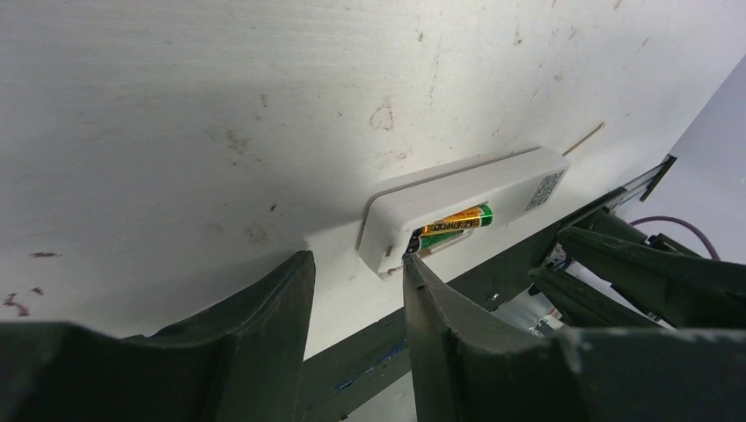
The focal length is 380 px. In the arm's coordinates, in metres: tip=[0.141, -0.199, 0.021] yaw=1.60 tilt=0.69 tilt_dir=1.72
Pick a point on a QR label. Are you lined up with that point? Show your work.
QR label: pixel (550, 180)
Where the gripper would land if lowered straight down: (334, 234)
Offset right in the image ≈ 0.137 m
Offset up in the image ≈ -0.029 m (measured in the arm's xy plane; from this camera angle, the point appears above the landing spot)
Image right, in the arm's axes = (cos(yaw), sin(yaw)) = (cos(1.60), sin(1.60)) = (-0.029, 1.000)
Image up, in the arm's axes = (-sin(yaw), cos(yaw)) = (-1.000, -0.029)
Move = offset right × image right + offset up × image up = 0.137 × (-0.029, 1.000) + (-0.029) × (-1.000, -0.029) = (0.025, 0.138) m
Target = tip + move = (0.141, -0.199) + (0.025, 0.138) = (0.166, -0.061) m
Distance to move = √(0.025² + 0.138²) = 0.140 m
Lined up (within 0.02 m)? 0.140 ≥ 0.02, so no
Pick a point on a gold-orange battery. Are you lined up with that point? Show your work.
Gold-orange battery: pixel (475, 217)
Where the gripper would land if lowered straight down: (334, 234)
Offset right in the image ≈ 0.061 m
Offset up in the image ≈ -0.009 m (measured in the arm's xy plane; from this camera angle, the point appears above the landing spot)
Image right, in the arm's axes = (cos(yaw), sin(yaw)) = (cos(1.60), sin(1.60)) = (-0.029, 1.000)
Image up, in the arm's axes = (-sin(yaw), cos(yaw)) = (-1.000, -0.029)
Move = offset right × image right + offset up × image up = 0.061 × (-0.029, 1.000) + (-0.009) × (-1.000, -0.029) = (0.007, 0.061) m
Target = tip + move = (0.141, -0.199) + (0.007, 0.061) = (0.148, -0.138) m
Distance to move = √(0.007² + 0.061²) = 0.061 m
Lined up (within 0.02 m)? 0.061 ≥ 0.02, so no
